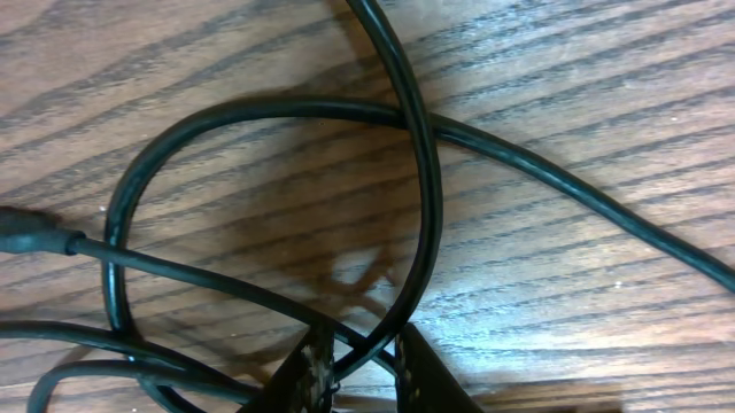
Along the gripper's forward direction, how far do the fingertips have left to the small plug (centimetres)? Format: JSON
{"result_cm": 1.6}
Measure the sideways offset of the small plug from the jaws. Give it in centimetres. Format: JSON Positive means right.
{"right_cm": -9.1}
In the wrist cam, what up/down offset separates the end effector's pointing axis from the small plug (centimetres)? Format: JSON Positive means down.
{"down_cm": -2.1}
